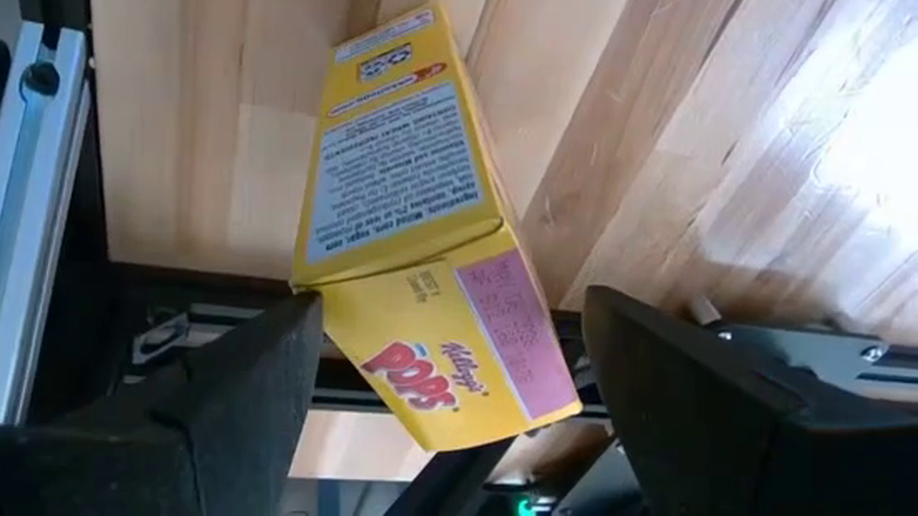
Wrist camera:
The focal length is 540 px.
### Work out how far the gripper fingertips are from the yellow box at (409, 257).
roughly 0.016 m

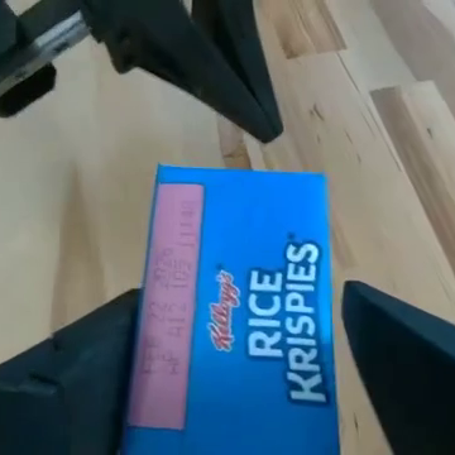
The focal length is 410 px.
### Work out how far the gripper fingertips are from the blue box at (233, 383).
roughly 0.028 m

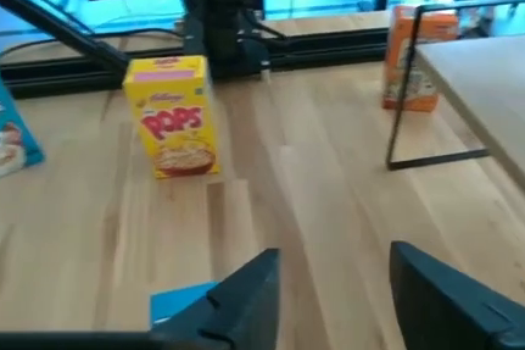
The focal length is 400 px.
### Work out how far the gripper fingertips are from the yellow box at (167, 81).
roughly 0.308 m

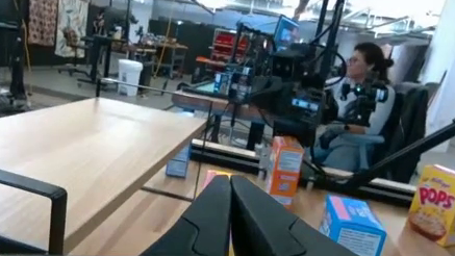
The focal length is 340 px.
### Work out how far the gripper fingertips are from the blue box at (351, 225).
roughly 0.259 m

